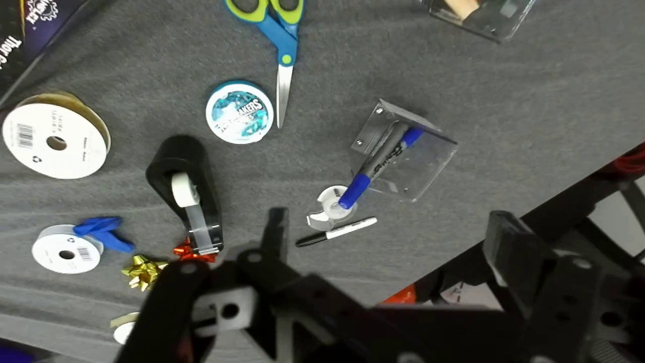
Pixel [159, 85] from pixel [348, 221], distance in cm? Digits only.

34.0

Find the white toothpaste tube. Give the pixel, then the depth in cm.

not in frame

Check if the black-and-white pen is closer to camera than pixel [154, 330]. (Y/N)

N

